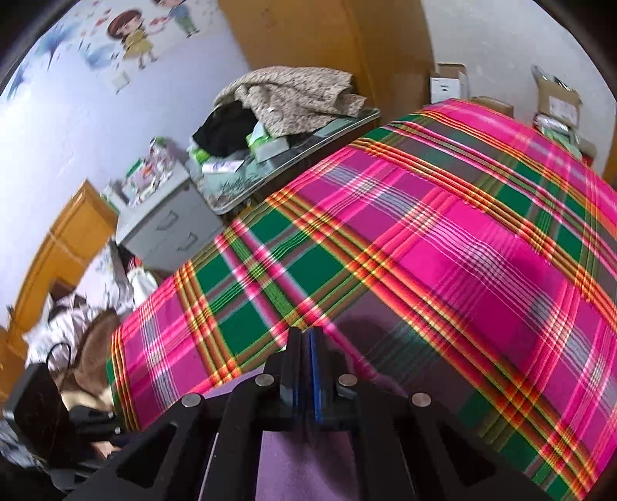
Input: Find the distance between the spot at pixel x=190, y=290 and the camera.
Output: 23.0 cm
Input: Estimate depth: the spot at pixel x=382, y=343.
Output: 14.5 cm
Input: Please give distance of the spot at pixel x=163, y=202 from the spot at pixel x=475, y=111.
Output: 98.0 cm
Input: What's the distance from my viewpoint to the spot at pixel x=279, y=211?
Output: 24.8 cm
